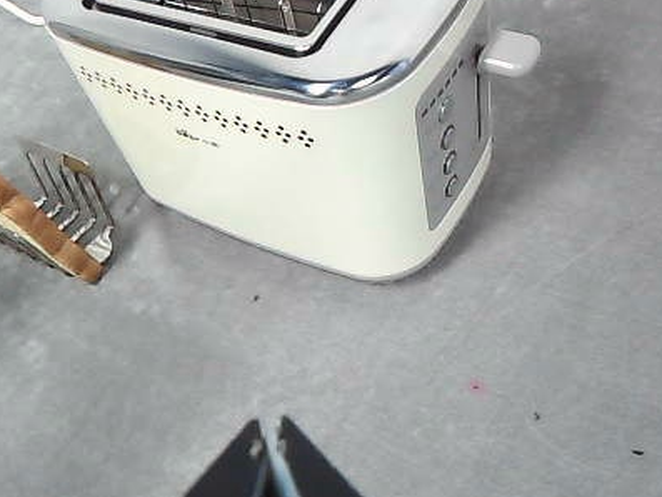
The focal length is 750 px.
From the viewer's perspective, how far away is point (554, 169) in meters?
0.530

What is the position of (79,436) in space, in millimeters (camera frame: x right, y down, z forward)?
(-164, 122, 473)

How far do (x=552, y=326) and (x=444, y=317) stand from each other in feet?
0.208

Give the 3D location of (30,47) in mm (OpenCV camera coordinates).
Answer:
(-294, -197, 732)

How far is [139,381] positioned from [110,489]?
7.4cm

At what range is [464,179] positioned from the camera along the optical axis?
18.56 inches

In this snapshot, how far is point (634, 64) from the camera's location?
0.571 meters

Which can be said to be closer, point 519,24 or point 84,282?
point 84,282

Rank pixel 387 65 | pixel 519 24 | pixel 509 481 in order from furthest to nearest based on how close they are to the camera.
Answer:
1. pixel 519 24
2. pixel 509 481
3. pixel 387 65

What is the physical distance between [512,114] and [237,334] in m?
0.257

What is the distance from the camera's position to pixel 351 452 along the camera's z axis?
436mm

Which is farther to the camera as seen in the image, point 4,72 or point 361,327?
point 4,72

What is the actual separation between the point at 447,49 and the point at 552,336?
7.23 inches

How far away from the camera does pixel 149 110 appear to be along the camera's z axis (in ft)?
1.456

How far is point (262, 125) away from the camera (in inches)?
15.48

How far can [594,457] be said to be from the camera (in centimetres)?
41.2

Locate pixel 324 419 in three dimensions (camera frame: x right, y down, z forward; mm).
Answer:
(-4, 104, 451)

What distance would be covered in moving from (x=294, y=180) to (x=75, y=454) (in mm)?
226

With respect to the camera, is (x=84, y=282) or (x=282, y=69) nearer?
(x=282, y=69)

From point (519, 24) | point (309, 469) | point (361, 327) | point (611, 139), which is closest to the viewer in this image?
point (309, 469)

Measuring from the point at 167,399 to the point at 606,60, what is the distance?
15.68 inches

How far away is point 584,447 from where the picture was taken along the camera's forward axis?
41.6 cm

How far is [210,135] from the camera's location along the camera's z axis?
1.404 feet
